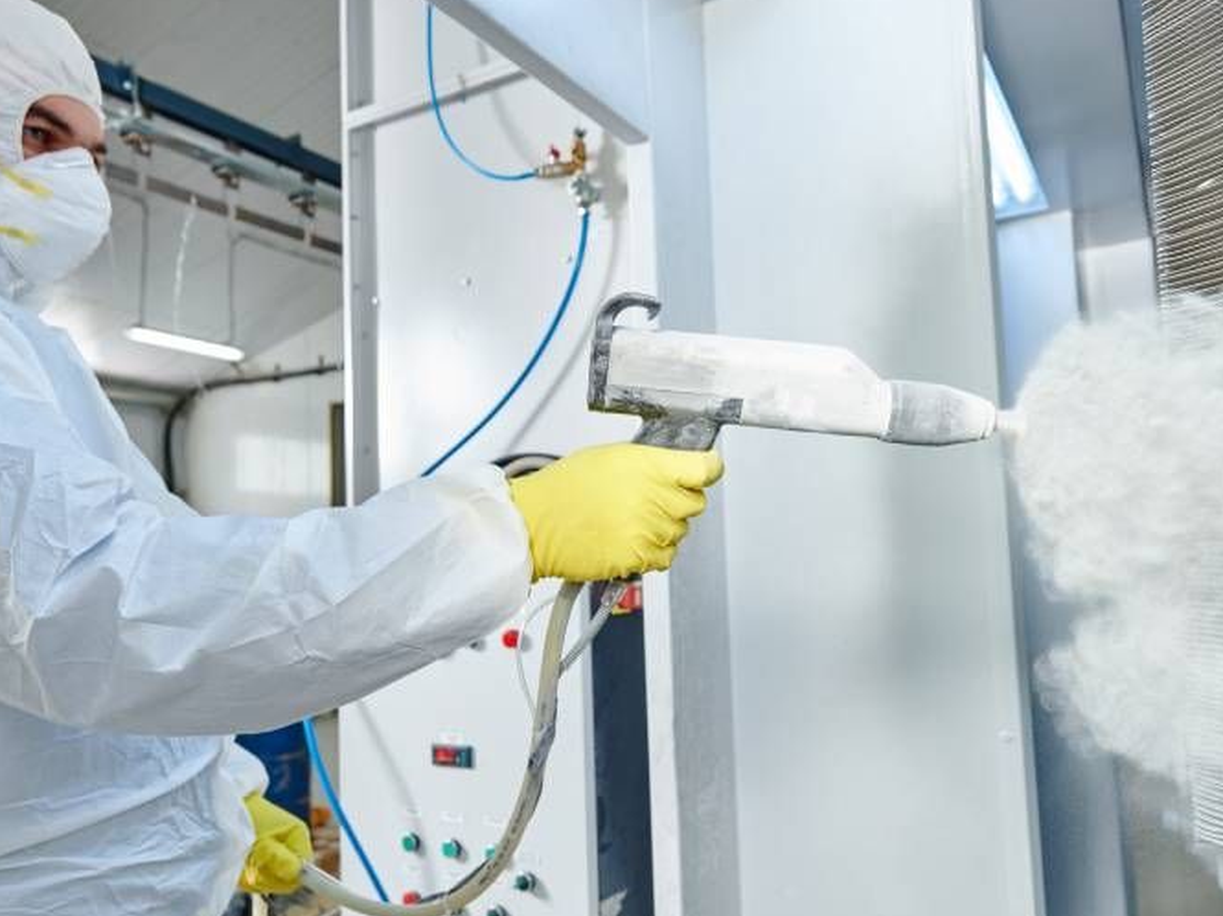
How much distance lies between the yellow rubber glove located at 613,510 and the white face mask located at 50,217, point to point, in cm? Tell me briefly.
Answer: They're about 56.4 centimeters apart.
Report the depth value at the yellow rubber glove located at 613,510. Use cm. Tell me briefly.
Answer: Somewhere near 87.3 centimeters.
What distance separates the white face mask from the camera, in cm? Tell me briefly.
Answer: Its depth is about 100.1 centimeters.
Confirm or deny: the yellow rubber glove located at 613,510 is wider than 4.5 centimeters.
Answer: yes
